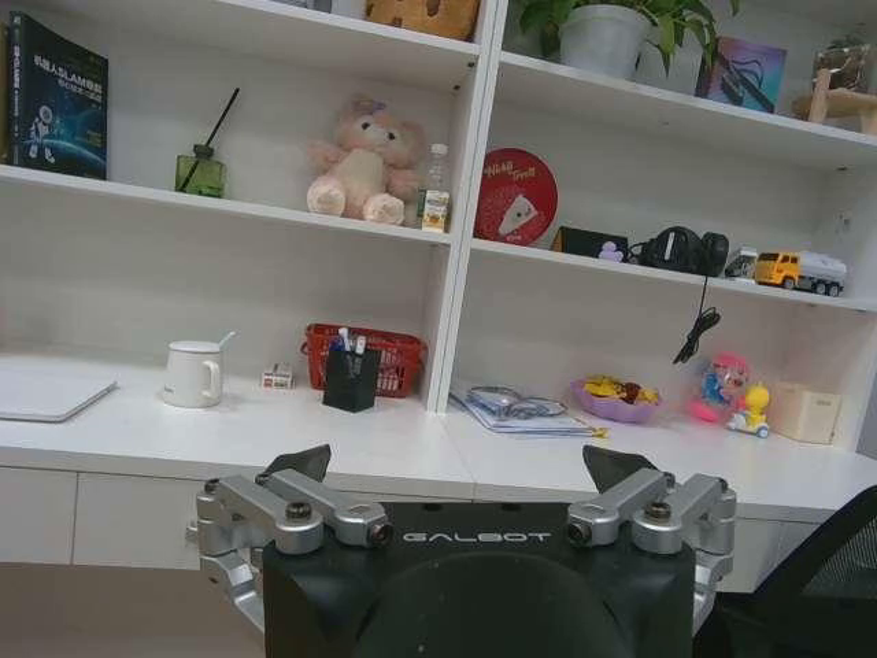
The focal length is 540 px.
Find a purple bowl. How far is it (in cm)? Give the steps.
Location: (604, 407)
Endpoints: (573, 393), (650, 417)
Span in pixels = √((650 - 573)² + (417 - 393)²) = 81 px
Real span ≈ 17.5 cm
Distance = focal length · real span / span in pixels = 540 · 17.5 / 81 = 116.7 cm
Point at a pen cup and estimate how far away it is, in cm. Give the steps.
Location: (351, 373)
Endpoints: (348, 410), (353, 354)
Span in pixels = √((353 - 348)² + (410 - 354)²) = 56 px
Real span ≈ 10.3 cm
Distance = focal length · real span / span in pixels = 540 · 10.3 / 56 = 99.3 cm
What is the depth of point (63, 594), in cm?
106.7
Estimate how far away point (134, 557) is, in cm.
67.1
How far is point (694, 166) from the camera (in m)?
1.32
